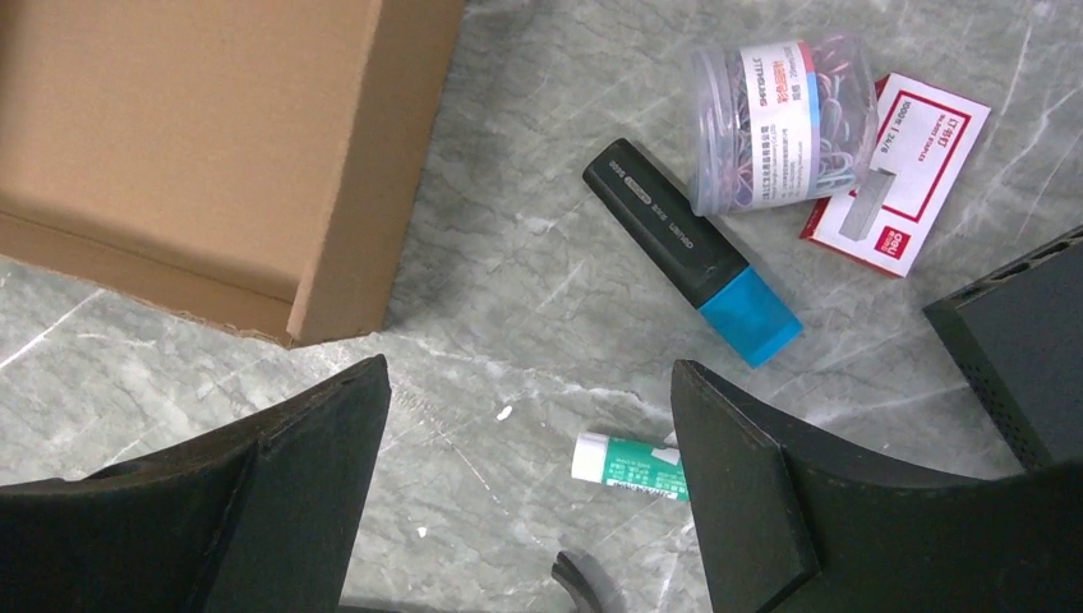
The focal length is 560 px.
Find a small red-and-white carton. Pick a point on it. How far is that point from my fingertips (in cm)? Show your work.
Where the fingertips would meet: at (530, 373), depth: about 14.9 cm
Small red-and-white carton: at (870, 222), depth: about 20.7 cm
Forward = object depth - fingertip depth = 20.7 - 14.9 = 5.8 cm
Right of the fingertips: about 12.6 cm
Down from the fingertips: about -4.9 cm
Straight-line distance = sqrt(forward^2 + right^2 + down^2) = sqrt(5.8^2 + 12.6^2 + (-4.9)^2) = 14.7 cm
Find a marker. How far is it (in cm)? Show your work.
Pixel: (694, 254)
Edge pixels: (602, 154), (780, 349)
Span in the image = sqrt((780 - 602)^2 + (349 - 154)^2) = 264 px
True span: about 10.4 cm
Depth = focal length * true span / span in the image = 560 * 10.4 / 264 = 22.1 cm
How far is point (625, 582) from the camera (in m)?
0.237
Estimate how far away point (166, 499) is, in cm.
6.4
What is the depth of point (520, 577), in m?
0.245
